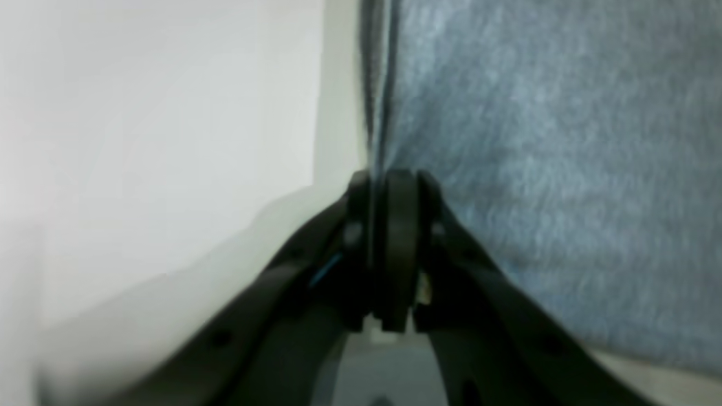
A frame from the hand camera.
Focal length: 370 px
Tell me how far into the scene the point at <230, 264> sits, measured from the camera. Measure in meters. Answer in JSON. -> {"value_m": 0.127}
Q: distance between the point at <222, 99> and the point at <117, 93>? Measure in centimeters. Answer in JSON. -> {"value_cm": 2.8}
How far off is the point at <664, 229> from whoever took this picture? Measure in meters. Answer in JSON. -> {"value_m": 0.137}
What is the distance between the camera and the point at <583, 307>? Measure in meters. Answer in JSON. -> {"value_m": 0.134}
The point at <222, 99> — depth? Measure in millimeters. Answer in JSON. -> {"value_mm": 122}
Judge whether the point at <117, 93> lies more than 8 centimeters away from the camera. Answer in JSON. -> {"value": true}
